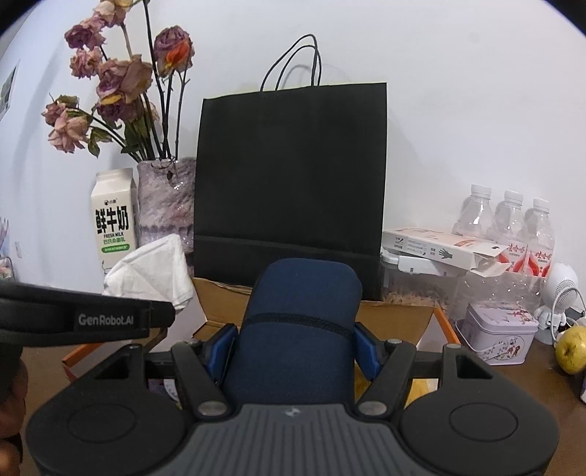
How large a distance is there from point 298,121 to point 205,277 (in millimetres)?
247

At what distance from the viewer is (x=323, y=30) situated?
0.329 meters

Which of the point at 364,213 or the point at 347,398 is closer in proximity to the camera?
the point at 347,398

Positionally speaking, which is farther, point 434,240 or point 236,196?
point 236,196

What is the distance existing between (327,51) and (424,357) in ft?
1.509

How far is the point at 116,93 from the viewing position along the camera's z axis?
0.243m

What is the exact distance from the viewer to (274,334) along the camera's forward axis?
0.119 m

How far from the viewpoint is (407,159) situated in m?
0.366

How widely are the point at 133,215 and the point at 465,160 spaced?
1.727 ft

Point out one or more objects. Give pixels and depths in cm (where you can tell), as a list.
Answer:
- yellow-green fruit (573,348)
- tissue (154,271): 17.9 cm
- flat carton (440,249): 27.2 cm
- tin (498,333): 26.1 cm
- dark blue zippered case (302,311): 13.0 cm

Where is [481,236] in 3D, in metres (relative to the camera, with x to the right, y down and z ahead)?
(0.274, -0.041, 0.326)

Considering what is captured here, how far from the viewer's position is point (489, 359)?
0.269 metres

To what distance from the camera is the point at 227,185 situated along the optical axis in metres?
0.337

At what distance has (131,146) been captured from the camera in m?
0.350

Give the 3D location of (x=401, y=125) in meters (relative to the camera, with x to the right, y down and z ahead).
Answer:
(0.163, -0.211, 0.352)

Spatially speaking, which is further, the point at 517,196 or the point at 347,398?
the point at 517,196

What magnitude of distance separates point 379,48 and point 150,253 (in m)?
0.438

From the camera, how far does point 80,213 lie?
0.600m
